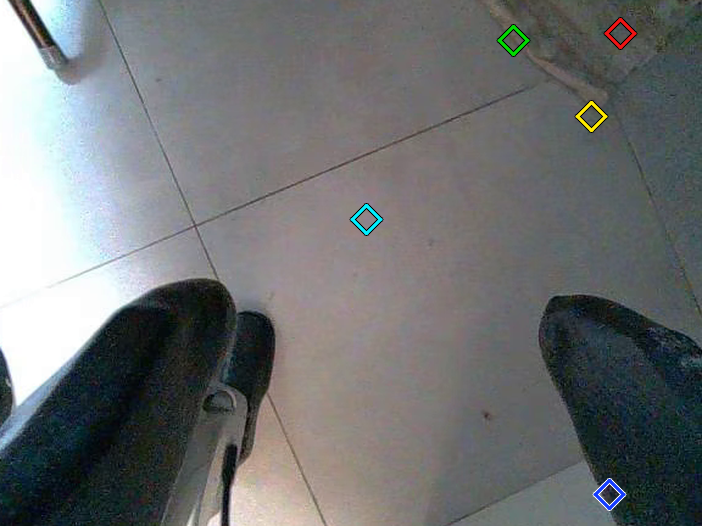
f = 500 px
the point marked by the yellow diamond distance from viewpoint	65 cm
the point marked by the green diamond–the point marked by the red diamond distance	15 cm
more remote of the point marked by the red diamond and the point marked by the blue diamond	The point marked by the red diamond
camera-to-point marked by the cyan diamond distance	63 cm
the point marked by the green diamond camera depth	64 cm
